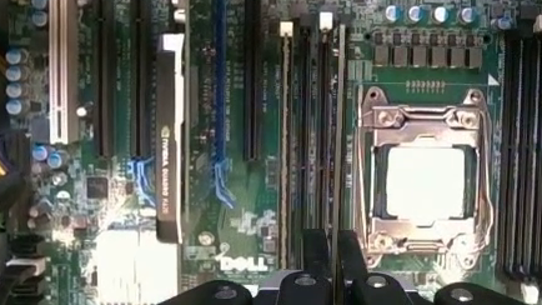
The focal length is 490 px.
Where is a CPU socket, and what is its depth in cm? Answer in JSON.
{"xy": [422, 175], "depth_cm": 27.0}
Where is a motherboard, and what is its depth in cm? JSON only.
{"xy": [231, 85], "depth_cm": 27.3}
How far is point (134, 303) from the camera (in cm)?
27.3
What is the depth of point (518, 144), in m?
0.276
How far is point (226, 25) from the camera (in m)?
0.272
